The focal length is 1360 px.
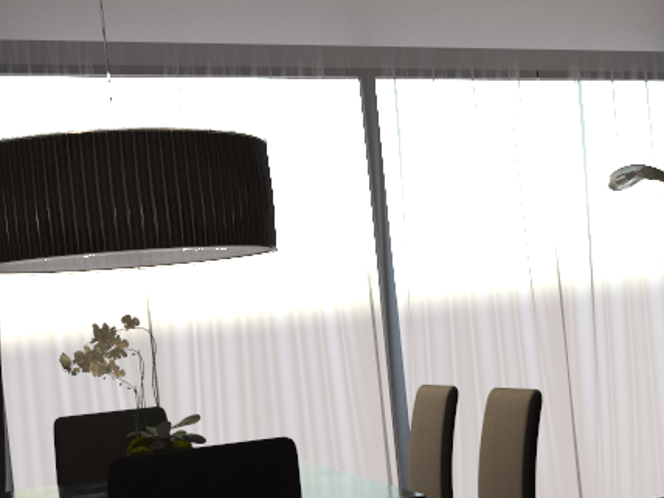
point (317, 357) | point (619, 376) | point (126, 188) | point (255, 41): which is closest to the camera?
point (126, 188)

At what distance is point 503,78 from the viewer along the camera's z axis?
7379 mm

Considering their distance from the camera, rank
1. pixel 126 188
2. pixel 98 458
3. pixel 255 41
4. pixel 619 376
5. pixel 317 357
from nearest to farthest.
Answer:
pixel 126 188 < pixel 98 458 < pixel 255 41 < pixel 317 357 < pixel 619 376

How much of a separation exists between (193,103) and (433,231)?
1350mm

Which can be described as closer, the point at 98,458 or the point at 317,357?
the point at 98,458

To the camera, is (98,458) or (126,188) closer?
(126,188)

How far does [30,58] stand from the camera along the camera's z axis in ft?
21.8

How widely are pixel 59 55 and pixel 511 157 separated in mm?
2282

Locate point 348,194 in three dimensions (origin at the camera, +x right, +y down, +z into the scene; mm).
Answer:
(90, -272, 7068)

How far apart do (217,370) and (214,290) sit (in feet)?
1.25

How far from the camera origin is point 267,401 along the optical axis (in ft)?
22.4

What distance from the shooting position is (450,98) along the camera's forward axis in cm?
734

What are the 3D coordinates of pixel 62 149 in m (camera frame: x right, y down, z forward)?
(-0.64, -0.24, 3.57)

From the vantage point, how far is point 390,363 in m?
7.09

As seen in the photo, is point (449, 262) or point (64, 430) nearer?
point (64, 430)

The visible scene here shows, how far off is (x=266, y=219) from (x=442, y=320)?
3.43 metres

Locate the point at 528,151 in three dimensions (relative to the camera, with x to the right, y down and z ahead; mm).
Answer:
(1060, -539, 7453)

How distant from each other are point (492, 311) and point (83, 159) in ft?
13.0

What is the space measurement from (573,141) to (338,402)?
196 cm

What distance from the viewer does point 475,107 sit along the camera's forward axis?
7.30 metres

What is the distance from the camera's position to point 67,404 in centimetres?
654

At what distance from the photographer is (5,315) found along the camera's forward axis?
21.3 ft

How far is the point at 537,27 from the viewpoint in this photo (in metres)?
6.41
